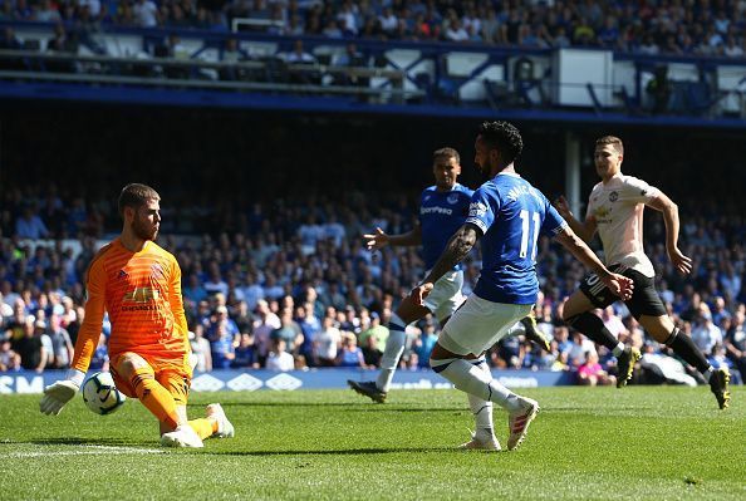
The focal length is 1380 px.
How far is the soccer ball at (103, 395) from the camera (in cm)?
937.5
